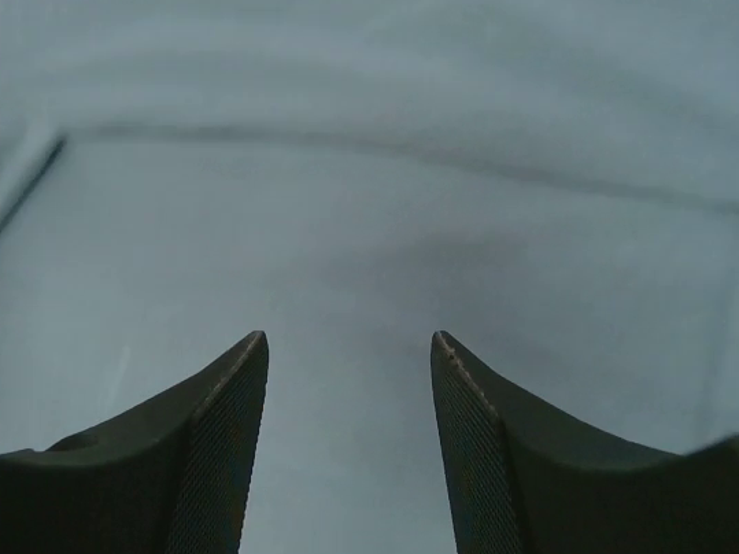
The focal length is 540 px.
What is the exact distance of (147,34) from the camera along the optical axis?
0.319 metres

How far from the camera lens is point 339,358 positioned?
0.903 ft

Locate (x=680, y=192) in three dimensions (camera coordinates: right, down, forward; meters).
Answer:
(0.130, -0.035, 0.227)

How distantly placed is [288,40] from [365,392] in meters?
0.191

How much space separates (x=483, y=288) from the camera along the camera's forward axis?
0.252 metres

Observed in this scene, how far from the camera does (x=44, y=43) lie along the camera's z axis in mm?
348

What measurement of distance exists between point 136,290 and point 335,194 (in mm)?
139

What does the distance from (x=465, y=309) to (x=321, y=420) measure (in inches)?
3.71

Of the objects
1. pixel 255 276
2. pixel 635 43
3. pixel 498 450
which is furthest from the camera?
pixel 255 276

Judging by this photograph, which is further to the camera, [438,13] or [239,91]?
[239,91]

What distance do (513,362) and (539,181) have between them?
83 mm

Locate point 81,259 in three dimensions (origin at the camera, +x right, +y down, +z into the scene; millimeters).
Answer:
(-183, -11, 335)

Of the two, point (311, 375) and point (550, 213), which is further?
point (311, 375)

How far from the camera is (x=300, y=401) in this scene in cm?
28.2

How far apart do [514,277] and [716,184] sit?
0.089 m

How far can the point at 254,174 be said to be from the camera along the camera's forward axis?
29.4cm

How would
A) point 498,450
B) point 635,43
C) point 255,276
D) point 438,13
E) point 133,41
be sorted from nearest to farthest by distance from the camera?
point 498,450
point 635,43
point 438,13
point 255,276
point 133,41

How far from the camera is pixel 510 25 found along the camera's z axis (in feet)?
0.819

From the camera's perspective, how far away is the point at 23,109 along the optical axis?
1.159 feet

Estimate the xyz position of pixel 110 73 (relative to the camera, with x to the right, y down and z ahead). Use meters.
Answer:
(-0.162, -0.127, 0.329)

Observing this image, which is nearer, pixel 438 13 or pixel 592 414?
pixel 592 414

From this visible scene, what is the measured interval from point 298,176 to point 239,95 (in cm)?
6.1

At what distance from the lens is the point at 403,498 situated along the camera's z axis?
0.263 meters
